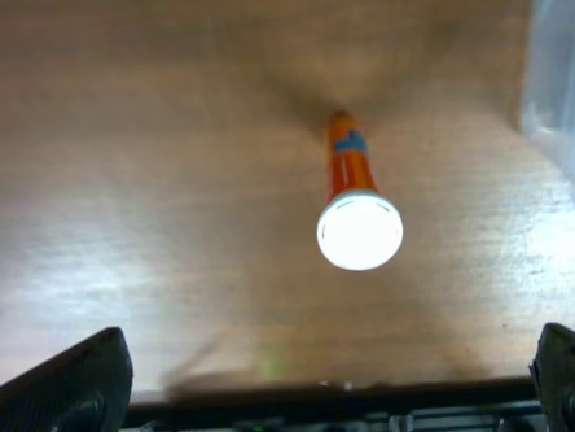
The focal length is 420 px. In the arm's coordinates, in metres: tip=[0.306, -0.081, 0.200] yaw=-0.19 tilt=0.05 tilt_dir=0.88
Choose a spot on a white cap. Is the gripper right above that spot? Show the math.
White cap: pixel (359, 222)
Where the gripper would land: (330, 204)
Error right in the picture ≈ 0.012 m
Error up in the picture ≈ -0.008 m
Picture right, in the arm's axes = (cos(yaw), sin(yaw)) = (cos(-0.19), sin(-0.19)) = (0.982, -0.189)
Picture up, in the arm's axes = (-sin(yaw), cos(yaw)) = (0.189, 0.982)
Move = error right × picture right + error up × picture up = 0.012 × (0.982, -0.189) + (-0.008) × (0.189, 0.982) = (0.010, -0.010) m
Target = tip + move = (0.306, -0.081) + (0.010, -0.010) = (0.316, -0.091) m
Distance to move = √(0.010² + (-0.010)²) = 0.014 m
Lined up (within 0.02 m)? 0.014 < 0.02, so yes
